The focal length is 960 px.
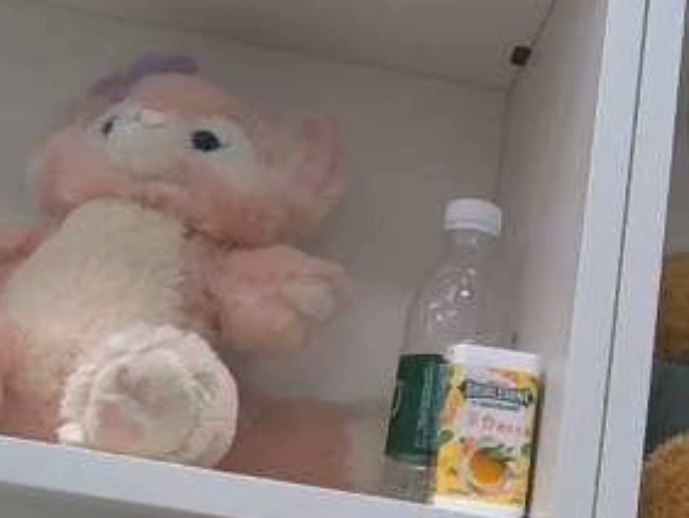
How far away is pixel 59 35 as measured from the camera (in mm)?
686

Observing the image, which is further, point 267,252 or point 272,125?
point 272,125

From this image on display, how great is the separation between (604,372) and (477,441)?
6.4 cm

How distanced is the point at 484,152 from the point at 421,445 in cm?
27.3

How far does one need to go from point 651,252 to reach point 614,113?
0.222 ft

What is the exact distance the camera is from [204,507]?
1.223 feet

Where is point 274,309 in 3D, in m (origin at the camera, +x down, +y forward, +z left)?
(0.027, 0.509, 0.036)

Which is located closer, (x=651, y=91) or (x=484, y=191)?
(x=651, y=91)

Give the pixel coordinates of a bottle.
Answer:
(433, 360)

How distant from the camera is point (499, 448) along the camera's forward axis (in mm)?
421

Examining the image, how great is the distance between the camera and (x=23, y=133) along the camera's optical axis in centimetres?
66.2

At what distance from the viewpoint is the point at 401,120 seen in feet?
2.258

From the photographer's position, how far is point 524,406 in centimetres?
42.6

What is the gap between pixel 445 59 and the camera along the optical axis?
2.228 feet

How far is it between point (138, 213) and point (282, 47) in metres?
0.214

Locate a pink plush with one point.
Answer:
(94, 284)

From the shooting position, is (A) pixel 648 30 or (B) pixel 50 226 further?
(B) pixel 50 226

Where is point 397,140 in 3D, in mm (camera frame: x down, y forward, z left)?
(-82, 684, -38)

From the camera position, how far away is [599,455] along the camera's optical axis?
393 mm
